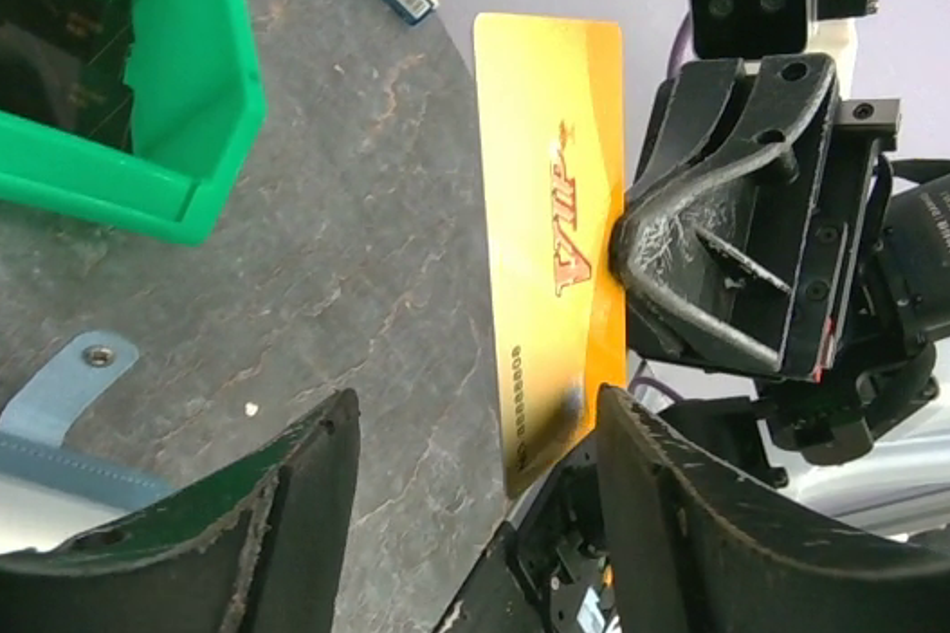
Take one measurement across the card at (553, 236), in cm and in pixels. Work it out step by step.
Actual span: about 8.5 cm
Endpoints: (547, 18), (560, 458)
Span in pixels = sqrt((560 - 547)^2 + (458 - 18)^2) = 440 px
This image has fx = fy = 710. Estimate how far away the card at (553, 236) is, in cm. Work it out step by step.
Distance from the camera = focal length * actual span / span in pixels = 710 * 8.5 / 440 = 13.7 cm
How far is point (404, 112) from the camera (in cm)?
57.0
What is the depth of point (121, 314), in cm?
29.5
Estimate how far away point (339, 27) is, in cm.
53.8
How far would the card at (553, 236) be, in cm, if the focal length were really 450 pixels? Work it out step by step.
Distance from the camera = focal length * actual span / span in pixels = 450 * 8.5 / 440 = 8.7 cm
